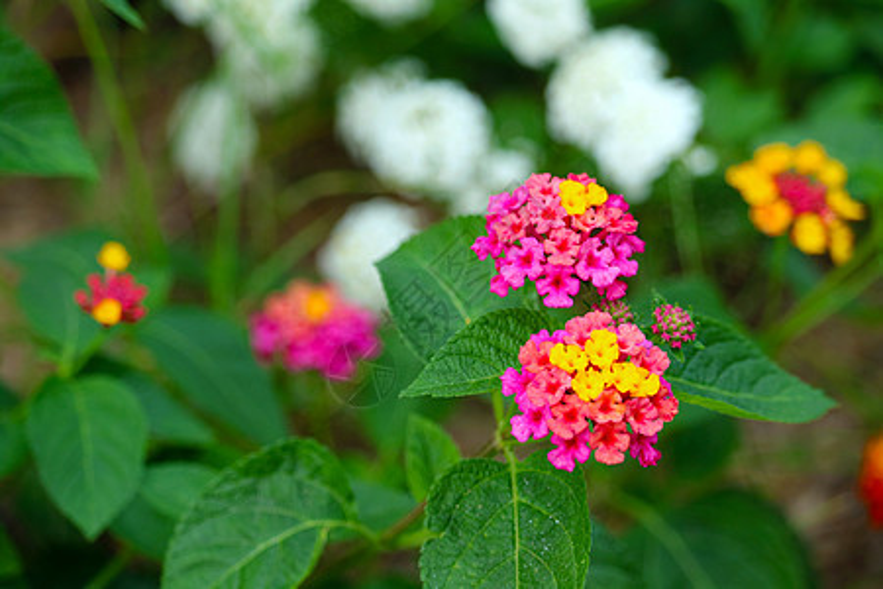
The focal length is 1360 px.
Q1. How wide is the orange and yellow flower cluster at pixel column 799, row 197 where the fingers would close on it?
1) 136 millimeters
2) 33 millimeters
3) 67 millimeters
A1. 2)

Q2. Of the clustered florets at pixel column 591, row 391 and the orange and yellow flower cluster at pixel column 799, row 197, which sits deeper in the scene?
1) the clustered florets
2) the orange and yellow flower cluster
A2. 2)

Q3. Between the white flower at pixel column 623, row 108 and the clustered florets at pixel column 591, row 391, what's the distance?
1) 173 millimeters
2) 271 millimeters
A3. 1)

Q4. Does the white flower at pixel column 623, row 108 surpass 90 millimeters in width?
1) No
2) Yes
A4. 1)

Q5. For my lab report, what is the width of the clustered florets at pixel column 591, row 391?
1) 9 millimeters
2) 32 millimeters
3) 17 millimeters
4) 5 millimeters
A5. 2)

